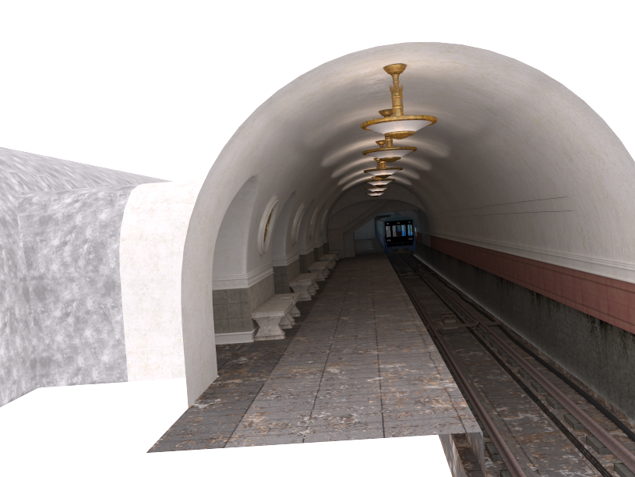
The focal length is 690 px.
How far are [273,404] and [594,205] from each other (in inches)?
209

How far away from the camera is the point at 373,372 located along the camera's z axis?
915 cm

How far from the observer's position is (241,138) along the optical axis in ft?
27.7

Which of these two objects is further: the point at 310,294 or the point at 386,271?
the point at 386,271

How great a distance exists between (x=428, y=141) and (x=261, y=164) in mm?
6946

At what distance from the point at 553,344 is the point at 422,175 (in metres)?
12.8

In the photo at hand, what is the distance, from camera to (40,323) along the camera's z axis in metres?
9.91

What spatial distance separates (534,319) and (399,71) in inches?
313

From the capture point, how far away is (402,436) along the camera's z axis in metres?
6.41

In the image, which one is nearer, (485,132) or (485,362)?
(485,132)

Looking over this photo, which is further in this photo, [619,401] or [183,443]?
[619,401]

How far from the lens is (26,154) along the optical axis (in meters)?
13.3

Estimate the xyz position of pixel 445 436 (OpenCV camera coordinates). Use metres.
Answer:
(1.58, 2.46, 8.52)

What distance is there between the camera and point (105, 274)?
9.84 meters

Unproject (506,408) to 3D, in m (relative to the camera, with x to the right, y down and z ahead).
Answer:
(3.02, 2.72, 10.95)

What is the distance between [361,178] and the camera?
102 feet

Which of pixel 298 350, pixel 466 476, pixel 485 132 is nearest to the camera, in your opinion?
pixel 466 476

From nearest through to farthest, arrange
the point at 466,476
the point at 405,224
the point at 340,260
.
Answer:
the point at 466,476 < the point at 340,260 < the point at 405,224

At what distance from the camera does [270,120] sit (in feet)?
29.5

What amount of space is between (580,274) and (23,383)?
846cm

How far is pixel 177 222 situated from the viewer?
9.92 meters

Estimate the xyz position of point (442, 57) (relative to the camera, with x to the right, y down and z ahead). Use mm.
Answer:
(1539, -2237, 8458)

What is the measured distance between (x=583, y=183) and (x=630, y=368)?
8.71 ft
